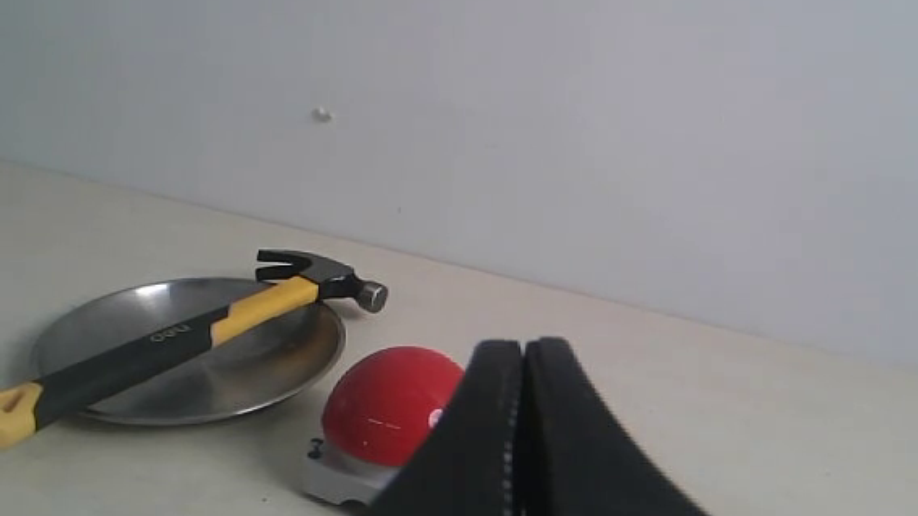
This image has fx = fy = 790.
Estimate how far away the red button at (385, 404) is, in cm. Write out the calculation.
True size ≈ 6.7 cm
Endpoints: (353, 456), (420, 349)
Size in the image = √((420 - 353)² + (456 - 349)²) = 126 px
Depth = focal length × true size / size in the image = 790 × 6.7 / 126 = 42.0 cm
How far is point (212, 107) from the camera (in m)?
0.82
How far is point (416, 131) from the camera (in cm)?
75.4
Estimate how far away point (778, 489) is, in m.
0.49
